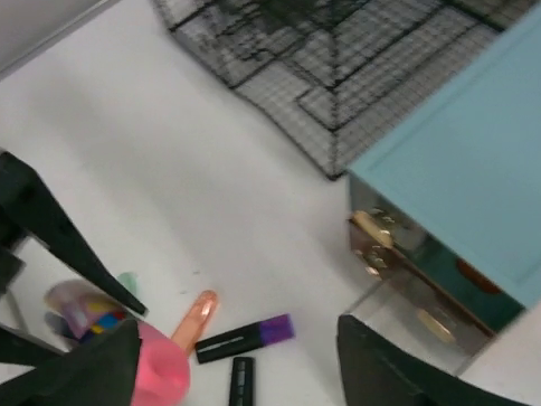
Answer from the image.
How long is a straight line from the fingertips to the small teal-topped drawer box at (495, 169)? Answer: Something like 265 millimeters.
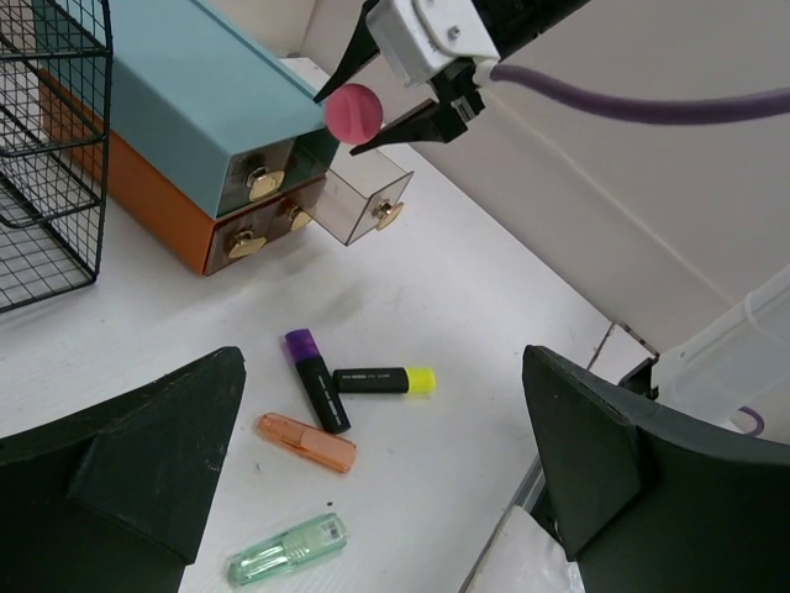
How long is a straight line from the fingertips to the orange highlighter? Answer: Something like 276 millimeters.
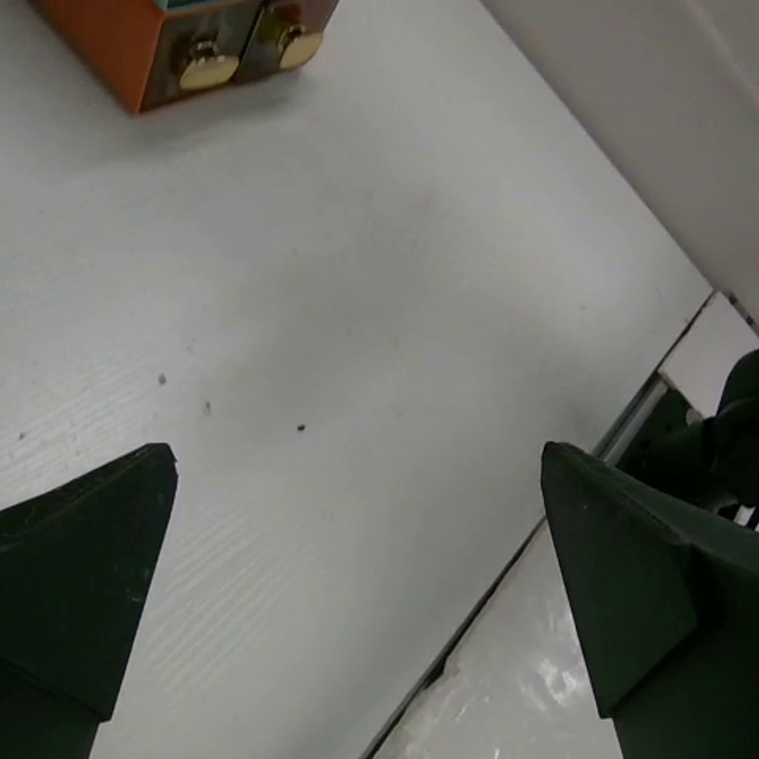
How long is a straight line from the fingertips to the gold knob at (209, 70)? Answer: Something like 321 millimeters.
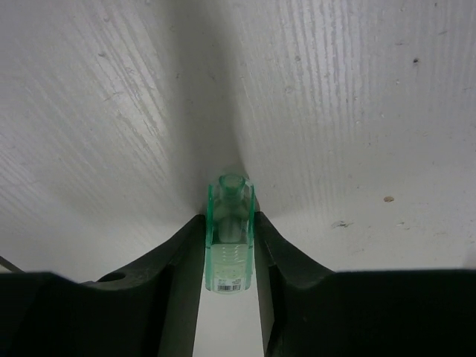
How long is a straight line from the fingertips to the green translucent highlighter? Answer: Something like 17 millimeters.
